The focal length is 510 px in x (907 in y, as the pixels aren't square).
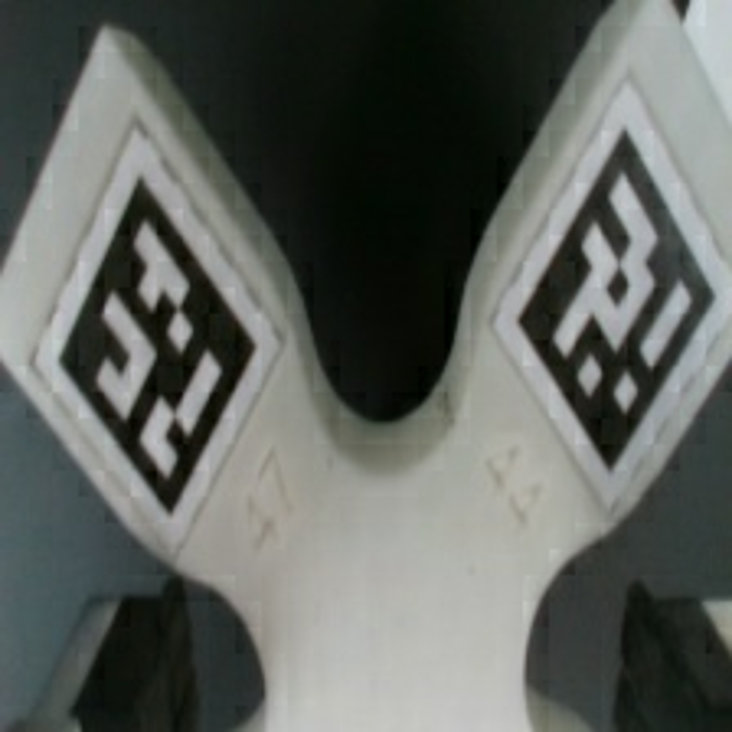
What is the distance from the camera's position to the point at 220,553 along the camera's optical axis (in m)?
0.079

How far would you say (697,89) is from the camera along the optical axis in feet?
0.219

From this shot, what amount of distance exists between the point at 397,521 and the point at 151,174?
4.5 centimetres

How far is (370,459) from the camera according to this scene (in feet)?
0.259

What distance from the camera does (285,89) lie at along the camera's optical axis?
106mm

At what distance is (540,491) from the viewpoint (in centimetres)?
7.6

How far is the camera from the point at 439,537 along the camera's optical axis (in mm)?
78

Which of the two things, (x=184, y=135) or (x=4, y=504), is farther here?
(x=4, y=504)

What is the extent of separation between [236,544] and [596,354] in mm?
55

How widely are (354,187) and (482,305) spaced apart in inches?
1.73

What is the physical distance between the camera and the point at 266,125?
10.7 cm

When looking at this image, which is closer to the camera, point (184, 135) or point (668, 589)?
point (184, 135)

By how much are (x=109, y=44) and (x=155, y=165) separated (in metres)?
0.010

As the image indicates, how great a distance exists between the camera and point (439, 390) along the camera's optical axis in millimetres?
84

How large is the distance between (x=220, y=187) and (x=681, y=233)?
0.064 metres

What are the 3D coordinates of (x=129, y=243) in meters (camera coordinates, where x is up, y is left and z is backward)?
(0.009, 0.034, -0.073)

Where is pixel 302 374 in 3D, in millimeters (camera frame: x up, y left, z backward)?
(-1, 10, -75)

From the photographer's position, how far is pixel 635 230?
0.070 m

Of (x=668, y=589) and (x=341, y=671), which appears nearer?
(x=341, y=671)

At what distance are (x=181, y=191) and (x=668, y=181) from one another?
6.6 centimetres

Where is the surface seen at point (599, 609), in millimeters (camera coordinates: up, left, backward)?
(-34, -55, -126)
